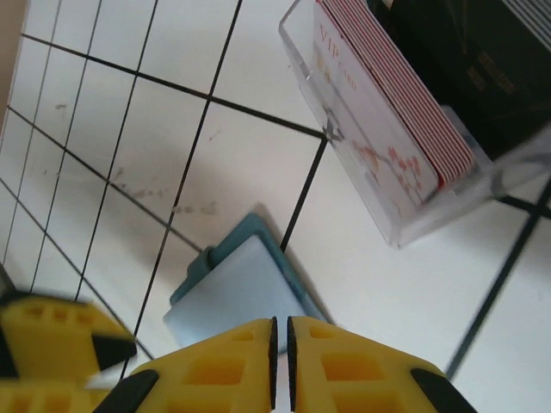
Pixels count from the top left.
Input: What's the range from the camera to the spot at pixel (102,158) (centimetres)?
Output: 32.1 cm
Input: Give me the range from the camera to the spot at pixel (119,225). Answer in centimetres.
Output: 29.8 cm
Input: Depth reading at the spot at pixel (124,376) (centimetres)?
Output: 28.6 cm
